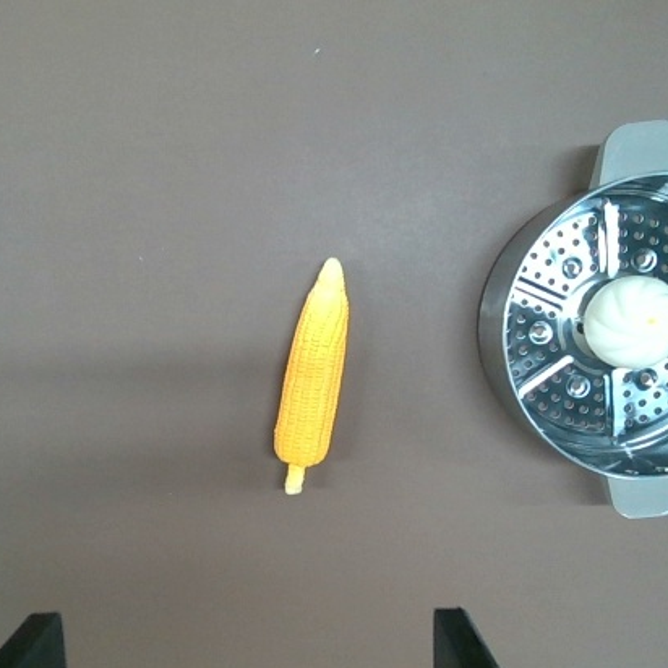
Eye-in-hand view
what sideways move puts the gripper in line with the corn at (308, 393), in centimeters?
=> right 2.8 centimeters
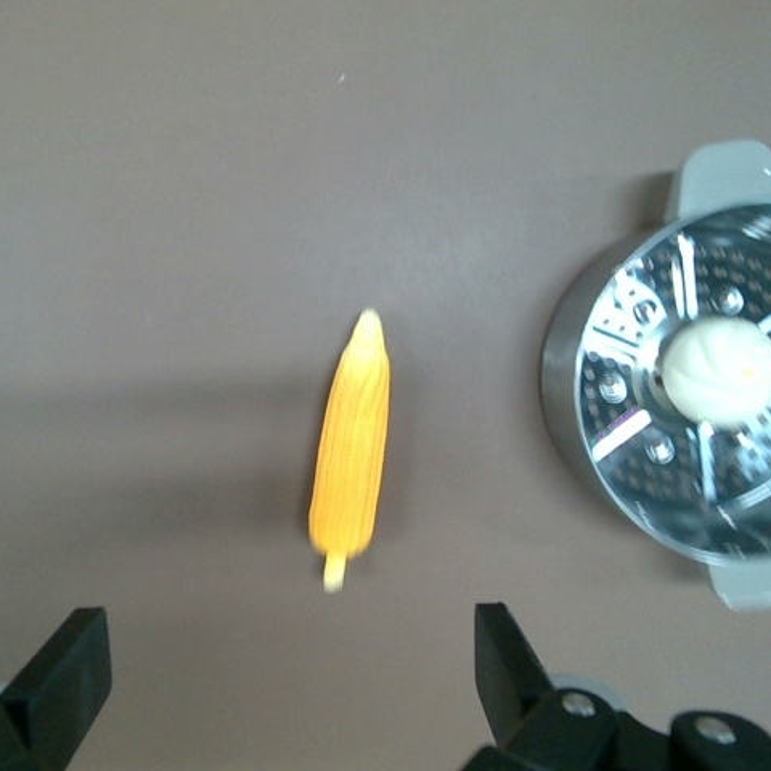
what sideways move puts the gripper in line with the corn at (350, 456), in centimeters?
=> right 2.5 centimeters
